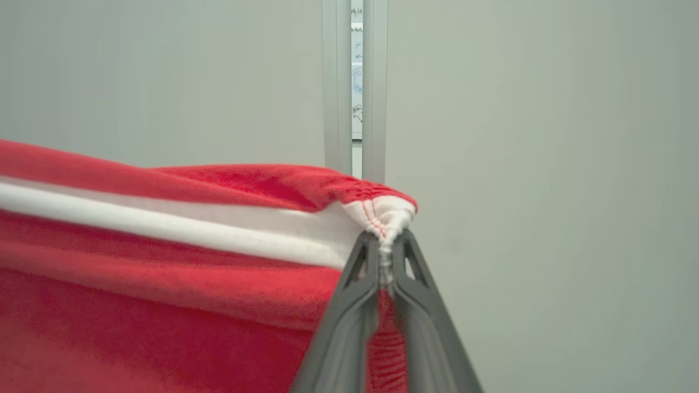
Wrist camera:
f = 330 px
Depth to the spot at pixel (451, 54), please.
That's 43.0cm.
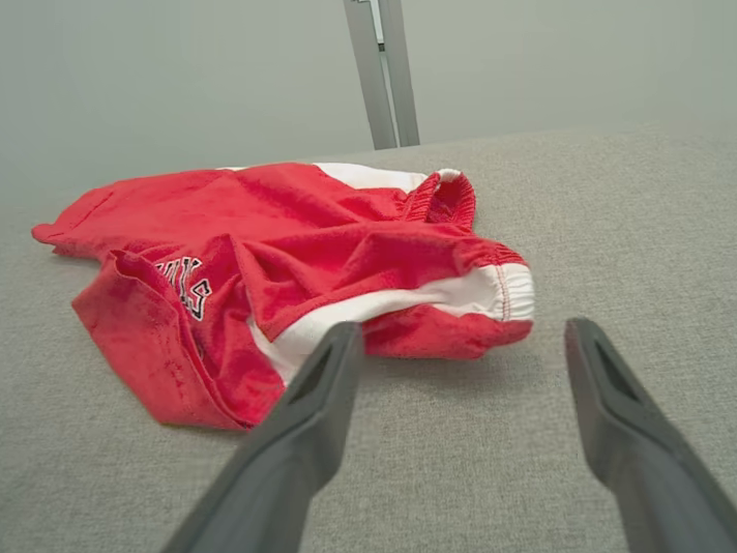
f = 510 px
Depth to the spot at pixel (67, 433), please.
That's 26.5cm.
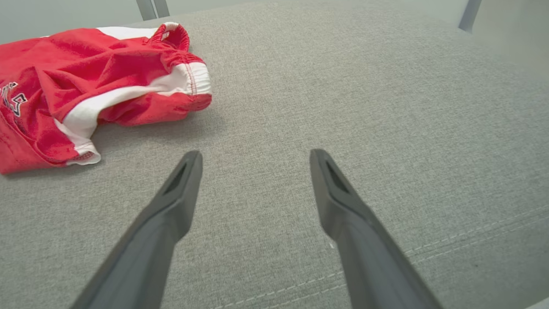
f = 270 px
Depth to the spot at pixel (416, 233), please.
That's 19.3cm.
